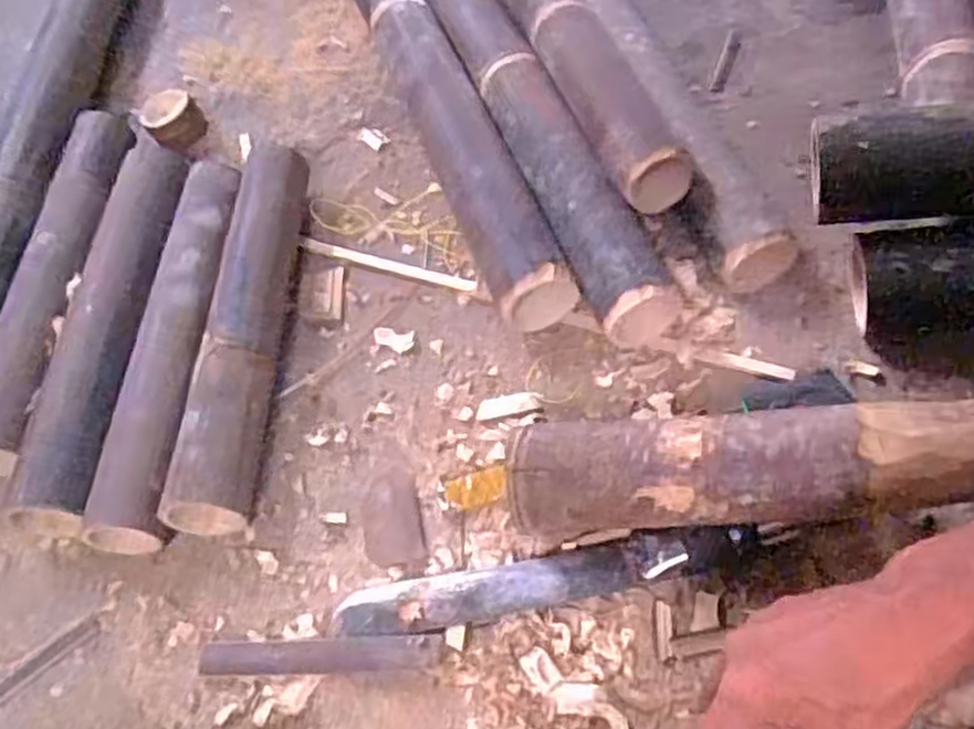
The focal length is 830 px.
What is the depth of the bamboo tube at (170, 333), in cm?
69.2
